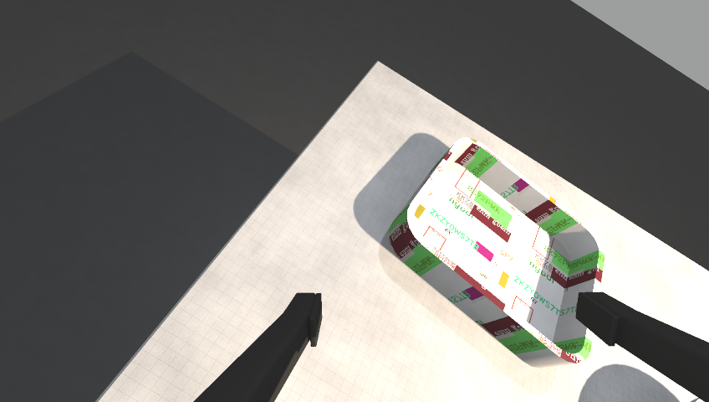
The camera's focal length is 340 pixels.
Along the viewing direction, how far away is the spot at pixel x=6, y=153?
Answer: 39.4 inches
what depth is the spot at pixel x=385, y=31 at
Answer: 80.5 inches
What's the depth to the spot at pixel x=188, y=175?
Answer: 45.7 inches
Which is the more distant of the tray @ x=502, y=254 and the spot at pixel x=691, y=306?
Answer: The spot at pixel x=691, y=306
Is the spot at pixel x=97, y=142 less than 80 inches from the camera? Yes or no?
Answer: Yes
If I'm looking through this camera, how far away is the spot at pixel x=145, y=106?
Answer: 48.7 inches
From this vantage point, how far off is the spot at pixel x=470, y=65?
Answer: 86.0 inches
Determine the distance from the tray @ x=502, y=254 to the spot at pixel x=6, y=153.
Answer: 53.6 inches
